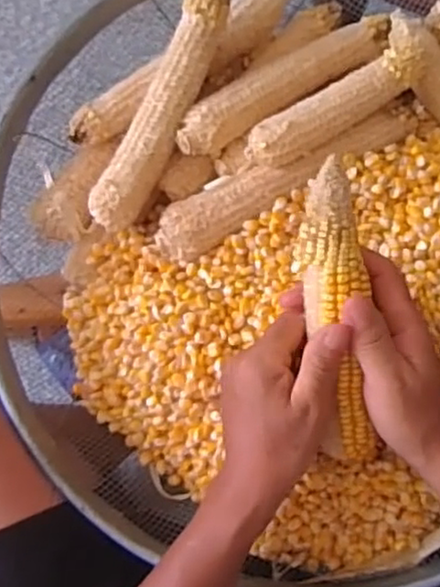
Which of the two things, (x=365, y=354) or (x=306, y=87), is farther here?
(x=306, y=87)

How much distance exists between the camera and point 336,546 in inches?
18.31

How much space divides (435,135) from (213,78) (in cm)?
18.8

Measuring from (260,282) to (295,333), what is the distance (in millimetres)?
104

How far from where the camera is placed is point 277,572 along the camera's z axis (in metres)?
0.477

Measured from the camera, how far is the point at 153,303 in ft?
1.675

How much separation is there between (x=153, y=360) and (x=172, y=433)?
0.060 meters

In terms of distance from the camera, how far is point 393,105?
503 mm

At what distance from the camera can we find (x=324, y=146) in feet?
1.627

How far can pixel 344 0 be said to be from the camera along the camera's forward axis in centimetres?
69.9

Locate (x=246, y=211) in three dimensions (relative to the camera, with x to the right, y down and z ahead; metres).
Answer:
(0.022, -0.062, 0.506)

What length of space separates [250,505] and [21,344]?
2.057 feet

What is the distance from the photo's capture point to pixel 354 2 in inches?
27.37

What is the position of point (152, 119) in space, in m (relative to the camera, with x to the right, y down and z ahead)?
(-0.049, -0.130, 0.503)

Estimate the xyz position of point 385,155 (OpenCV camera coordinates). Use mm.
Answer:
(132, -108, 507)

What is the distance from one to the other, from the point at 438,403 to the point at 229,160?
25.4cm

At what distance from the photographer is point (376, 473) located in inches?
18.03

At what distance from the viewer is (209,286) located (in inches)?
20.39

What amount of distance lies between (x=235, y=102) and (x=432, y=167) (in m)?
0.162

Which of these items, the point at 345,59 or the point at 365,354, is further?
the point at 345,59
